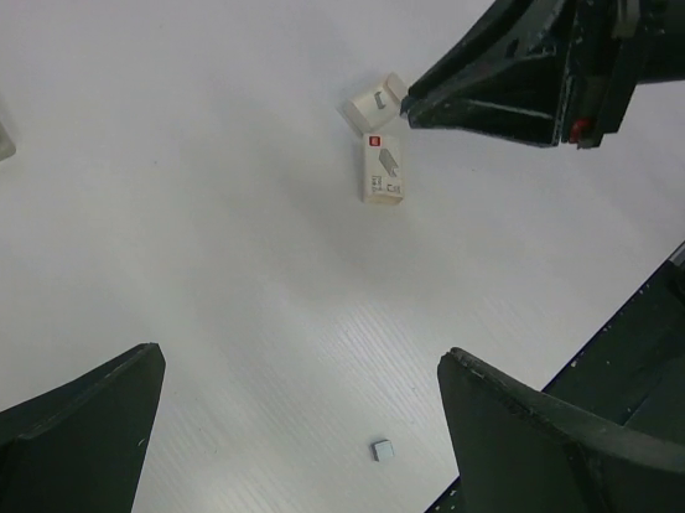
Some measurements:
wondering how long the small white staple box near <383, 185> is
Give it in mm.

54 millimetres

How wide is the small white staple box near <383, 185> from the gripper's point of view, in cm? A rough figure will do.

3 centimetres

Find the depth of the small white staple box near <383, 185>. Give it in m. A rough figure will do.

0.37 metres

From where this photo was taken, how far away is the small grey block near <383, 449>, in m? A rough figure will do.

0.33 metres

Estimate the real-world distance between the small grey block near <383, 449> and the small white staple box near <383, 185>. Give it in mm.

193 millimetres

